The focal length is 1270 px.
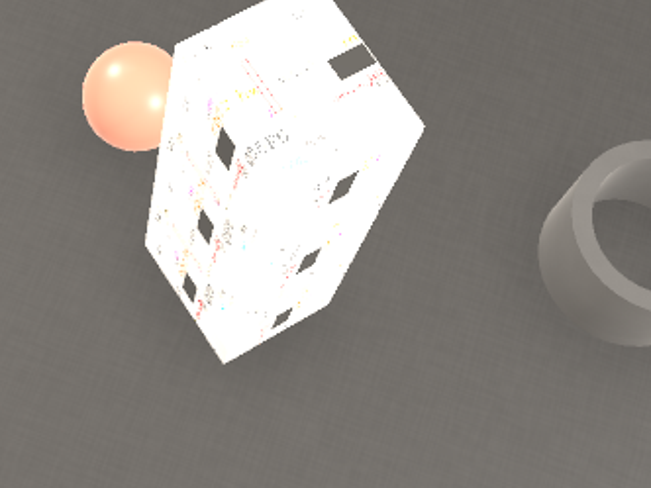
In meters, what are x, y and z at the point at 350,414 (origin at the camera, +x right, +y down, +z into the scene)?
(0.013, 0.087, 0.649)

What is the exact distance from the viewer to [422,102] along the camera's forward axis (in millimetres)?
733

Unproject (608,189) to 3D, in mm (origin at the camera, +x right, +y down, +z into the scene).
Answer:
(152, -29, 714)

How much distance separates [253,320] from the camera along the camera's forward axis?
605mm

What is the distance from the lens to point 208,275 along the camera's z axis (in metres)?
0.597

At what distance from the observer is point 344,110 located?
0.498 meters

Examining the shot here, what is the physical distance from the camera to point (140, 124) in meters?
0.646

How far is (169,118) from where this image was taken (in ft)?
1.774

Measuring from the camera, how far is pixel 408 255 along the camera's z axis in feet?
2.272

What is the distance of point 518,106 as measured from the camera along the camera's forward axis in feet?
2.440

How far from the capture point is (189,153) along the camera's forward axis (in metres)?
0.541

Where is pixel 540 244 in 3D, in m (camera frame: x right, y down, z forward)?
(0.115, 0.001, 0.708)
